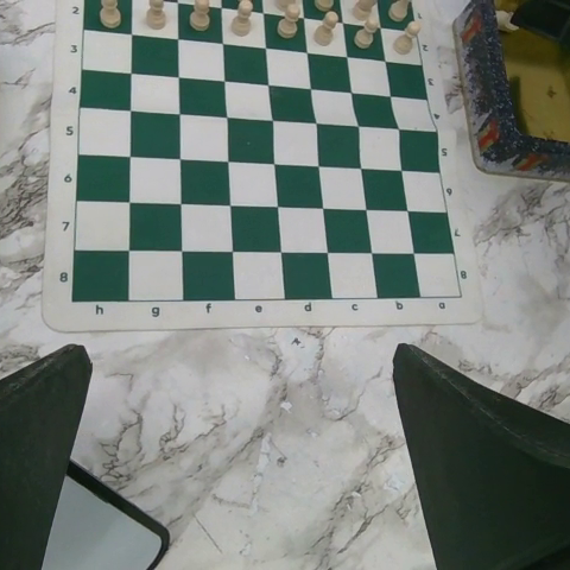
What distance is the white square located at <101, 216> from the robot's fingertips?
Around 0.253 metres
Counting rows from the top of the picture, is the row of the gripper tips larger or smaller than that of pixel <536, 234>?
Larger
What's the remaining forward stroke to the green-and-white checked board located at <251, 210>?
Around 0.219 metres
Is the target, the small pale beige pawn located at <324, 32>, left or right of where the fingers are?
Right
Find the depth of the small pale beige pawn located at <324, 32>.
Around 0.446 metres
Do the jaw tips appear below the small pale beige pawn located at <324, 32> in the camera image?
Yes
